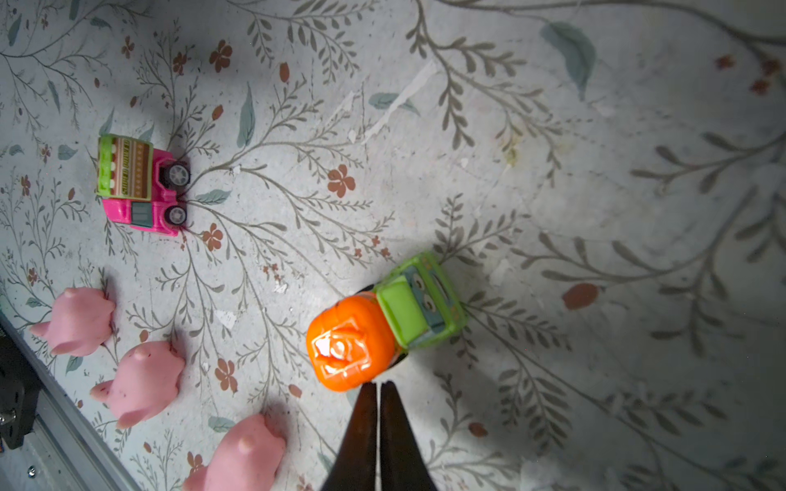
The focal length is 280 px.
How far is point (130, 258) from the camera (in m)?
0.192
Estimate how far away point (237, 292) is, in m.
0.154
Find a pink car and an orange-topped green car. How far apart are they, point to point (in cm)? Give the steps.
Pink car: at (140, 172), depth ~ 14.6 cm
Orange-topped green car: at (405, 314), depth ~ 8.5 cm
Offset across the image ~ 14.5 cm
Depth offset = 14.6 - 8.5 = 6.1 cm
Distance = sqrt(offset across the image**2 + depth offset**2) = sqrt(14.5**2 + 6.1**2) = 15.7 cm
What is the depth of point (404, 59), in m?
0.116
